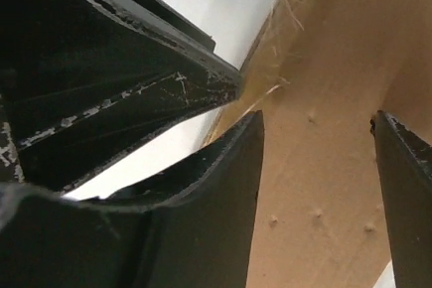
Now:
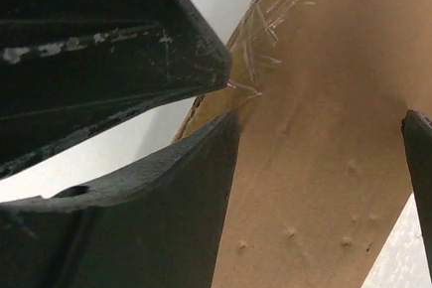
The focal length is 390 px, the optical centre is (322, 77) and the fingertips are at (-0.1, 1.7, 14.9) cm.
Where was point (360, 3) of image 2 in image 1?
out of view
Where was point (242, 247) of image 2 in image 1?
[274, 221]
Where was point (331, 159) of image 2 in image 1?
[356, 148]
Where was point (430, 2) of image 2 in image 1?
out of view
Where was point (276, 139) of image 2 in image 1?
[304, 126]
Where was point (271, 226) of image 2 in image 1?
[299, 206]
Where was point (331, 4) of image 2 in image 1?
out of view
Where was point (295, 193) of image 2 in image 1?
[321, 178]
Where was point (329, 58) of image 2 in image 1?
[354, 48]
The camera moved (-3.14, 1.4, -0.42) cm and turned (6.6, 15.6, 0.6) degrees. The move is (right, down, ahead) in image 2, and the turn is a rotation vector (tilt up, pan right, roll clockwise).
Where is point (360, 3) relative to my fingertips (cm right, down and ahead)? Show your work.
In image 1: out of view, so can't triangulate
Depth by eye ≈ 15.5 cm
Right of the camera = (x − centre x) × depth ÷ focal length = (360 − 322) × 15.5 ÷ 390 = 1.5 cm
Down from the camera = (y − centre y) × depth ÷ focal length = (3 − 77) × 15.5 ÷ 390 = -2.9 cm
From the fingertips = (right, down, depth) − fingertips = (1.5, -2.9, 15.5) − (-0.1, 1.7, 14.9) = (1.6, -4.6, 0.6) cm
Would closing now pinch that exact spot? no
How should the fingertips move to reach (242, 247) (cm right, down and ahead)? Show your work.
In image 1: (274, 221)
Lens distortion: small
Without the rotation = (274, 221) rotated by (-6.6, -15.6, -0.6) degrees = (155, 290)
Shift in x = 155 − 242 = -87 px
Pixels from centre = 155 − 322 = -167 px
Depth = (focal length × move right − pixels from centre × move ahead) ÷ shift = (390 × (-3.14) − (-167) × (-0.42)) ÷ (-87) = (-1224.6 − 70.14) ÷ (-87) = -1294.74 ÷ (-87) = 14.9 cm
Right of the camera = (x − centre x) × depth ÷ focal length = (242 − 322) × 14.9 ÷ 390 = -3.1 cm
Down from the camera = (y − centre y) × depth ÷ focal length = (247 − 77) × 14.9 ÷ 390 = 6.5 cm
From the fingertips = (right, down, depth) − fingertips = (-3.1, 6.5, 14.9) − (-0.1, 1.7, 14.9) = (-3.0, 4.8, 0.0) cm
Would closing now pinch that exact spot? no
